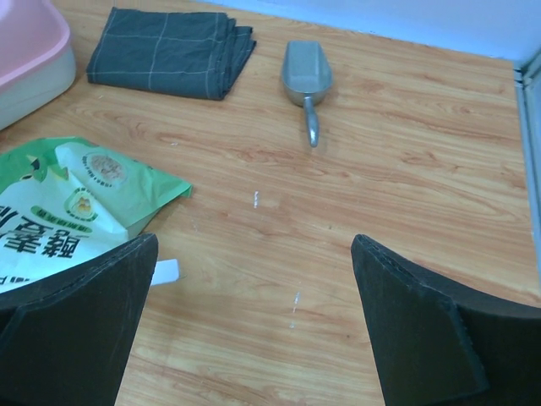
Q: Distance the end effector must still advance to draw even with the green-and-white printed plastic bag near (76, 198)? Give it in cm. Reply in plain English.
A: Depth-wise, along the approach, the green-and-white printed plastic bag near (76, 198) lies in front of the fingers by 14.0cm.
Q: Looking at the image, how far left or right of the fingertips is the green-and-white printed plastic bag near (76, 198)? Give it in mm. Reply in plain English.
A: The TCP must translate sideways to align with the green-and-white printed plastic bag near (76, 198), by 193mm to the left.
